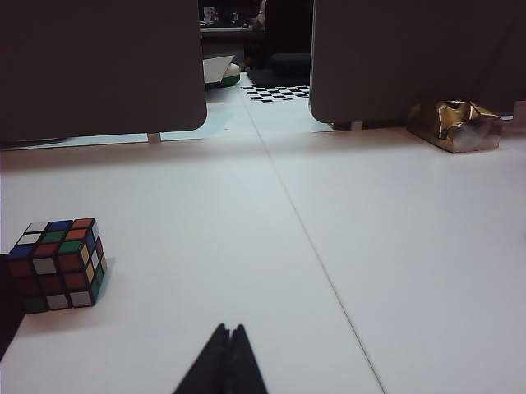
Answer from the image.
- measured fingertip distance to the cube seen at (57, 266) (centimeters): 26.3
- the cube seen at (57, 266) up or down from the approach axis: down
